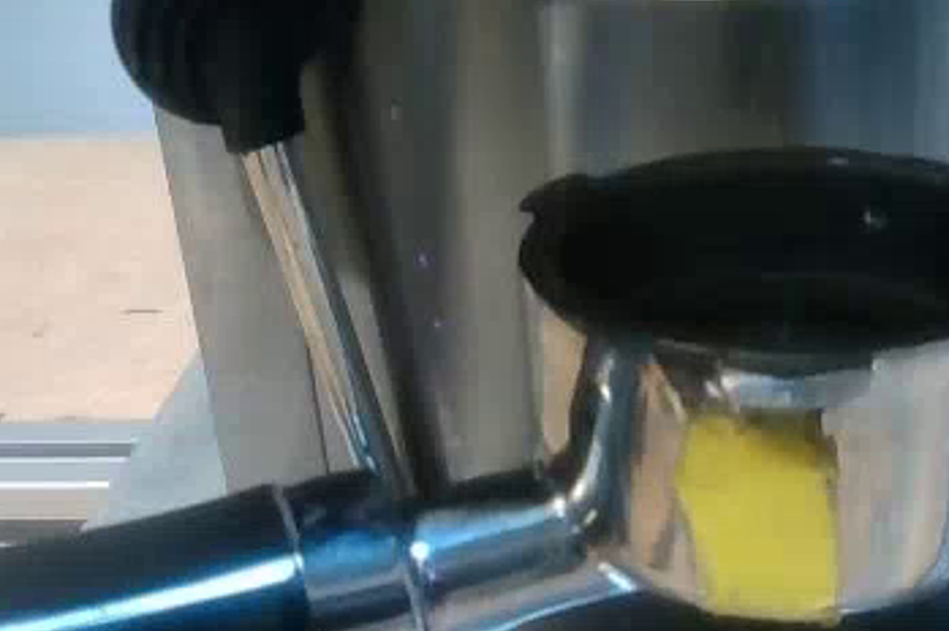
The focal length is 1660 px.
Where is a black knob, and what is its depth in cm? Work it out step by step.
Position in the image: (213, 23)
Edges: (112, 4), (308, 60)
Size in pixels = sqrt((308 - 112)^2 + (60 - 4)^2) = 204 px
Actual size ≈ 2.7 cm
Depth = focal length * actual size / size in pixels = 1660 * 2.7 / 204 = 22.0 cm
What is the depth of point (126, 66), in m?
0.237
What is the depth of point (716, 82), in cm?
24.2
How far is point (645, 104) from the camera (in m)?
0.245
